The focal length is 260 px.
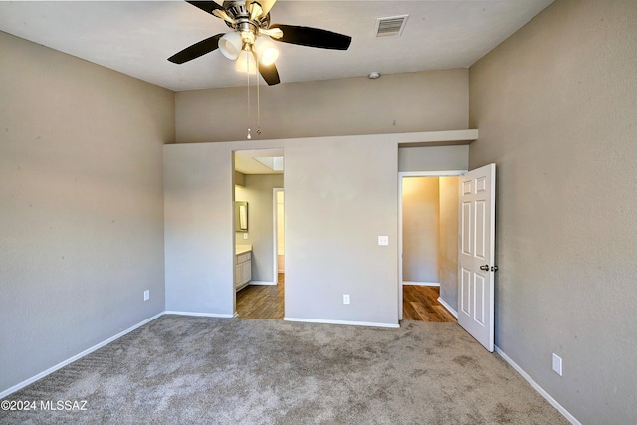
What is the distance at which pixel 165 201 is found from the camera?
3787 mm

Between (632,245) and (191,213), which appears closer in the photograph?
(632,245)

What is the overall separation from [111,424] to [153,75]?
3650 mm

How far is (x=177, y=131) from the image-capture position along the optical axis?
4.03 m

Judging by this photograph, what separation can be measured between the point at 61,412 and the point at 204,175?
2661 millimetres

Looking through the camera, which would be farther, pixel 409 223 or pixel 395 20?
pixel 409 223

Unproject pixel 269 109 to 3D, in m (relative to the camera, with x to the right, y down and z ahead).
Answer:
(-0.72, -1.49, 3.82)

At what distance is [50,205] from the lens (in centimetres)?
251

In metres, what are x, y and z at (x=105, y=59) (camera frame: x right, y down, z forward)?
(-2.33, -1.68, 2.87)

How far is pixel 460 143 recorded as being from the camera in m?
3.38

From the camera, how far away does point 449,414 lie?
194cm

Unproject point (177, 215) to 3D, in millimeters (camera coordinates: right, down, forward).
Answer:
(-2020, 43, 3766)

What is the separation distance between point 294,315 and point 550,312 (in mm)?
2681

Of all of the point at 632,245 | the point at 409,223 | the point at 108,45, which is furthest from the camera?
the point at 409,223

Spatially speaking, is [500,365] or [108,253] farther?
[108,253]

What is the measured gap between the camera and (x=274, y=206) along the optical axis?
5.57 metres

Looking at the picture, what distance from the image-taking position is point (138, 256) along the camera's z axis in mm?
3402

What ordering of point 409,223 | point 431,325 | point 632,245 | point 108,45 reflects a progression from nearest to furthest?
point 632,245 < point 108,45 < point 431,325 < point 409,223

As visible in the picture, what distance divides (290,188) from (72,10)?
98.6 inches

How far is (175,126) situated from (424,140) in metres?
3.61

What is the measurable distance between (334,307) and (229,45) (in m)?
3.02

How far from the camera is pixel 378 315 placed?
3.36m

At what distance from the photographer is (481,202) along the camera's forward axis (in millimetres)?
2885
